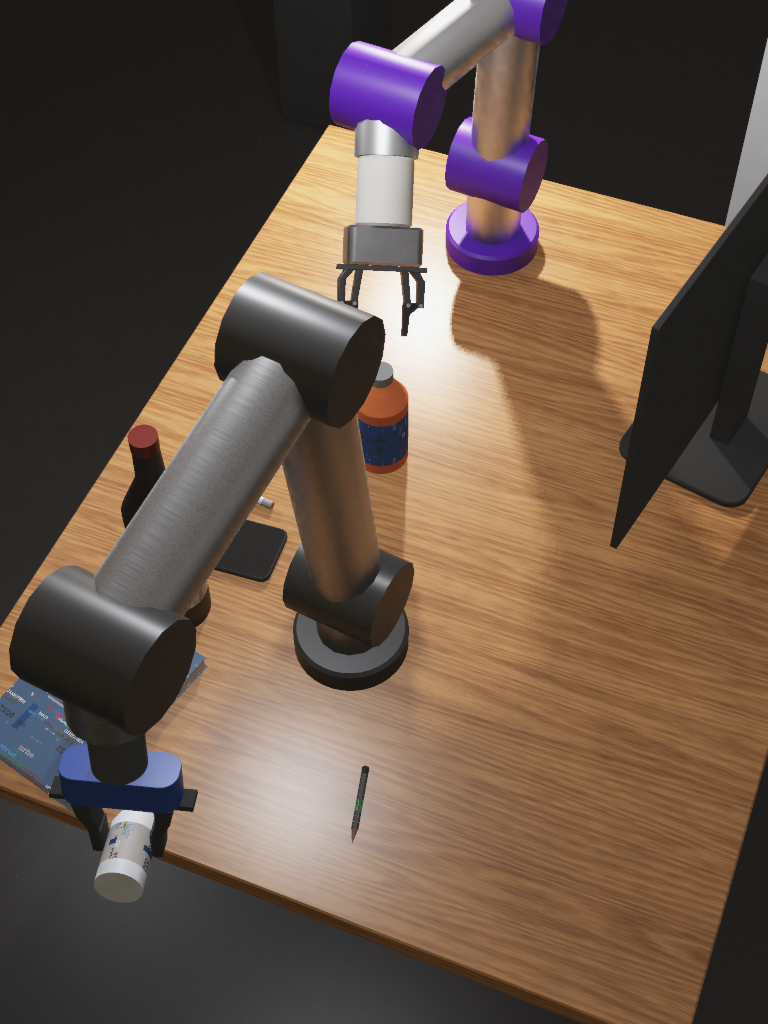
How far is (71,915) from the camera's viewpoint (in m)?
2.47

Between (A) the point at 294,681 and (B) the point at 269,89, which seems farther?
(B) the point at 269,89

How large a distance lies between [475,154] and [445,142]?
1.74 meters

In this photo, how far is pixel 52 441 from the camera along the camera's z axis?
3074 mm

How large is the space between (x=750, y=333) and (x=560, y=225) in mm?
480

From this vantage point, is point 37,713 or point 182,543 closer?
point 182,543

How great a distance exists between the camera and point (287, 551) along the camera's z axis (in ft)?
5.84

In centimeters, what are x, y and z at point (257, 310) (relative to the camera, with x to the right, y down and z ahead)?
(-10.1, -16.1, 121.1)

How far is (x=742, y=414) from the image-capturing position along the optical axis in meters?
1.85

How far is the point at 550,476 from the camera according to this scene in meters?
1.85

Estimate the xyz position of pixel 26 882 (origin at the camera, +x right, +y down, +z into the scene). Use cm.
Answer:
(-59.0, 61.1, 250.5)

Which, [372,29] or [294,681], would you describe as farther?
[372,29]

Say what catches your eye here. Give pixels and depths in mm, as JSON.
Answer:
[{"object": "pencil", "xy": [359, 801], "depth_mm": 1580}, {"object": "monitor", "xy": [703, 372], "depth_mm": 1671}]

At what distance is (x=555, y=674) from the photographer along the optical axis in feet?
5.51

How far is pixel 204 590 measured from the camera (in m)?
1.69

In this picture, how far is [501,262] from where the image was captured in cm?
203.1

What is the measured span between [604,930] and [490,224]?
3.109 feet

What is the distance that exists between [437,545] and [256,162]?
2.03m
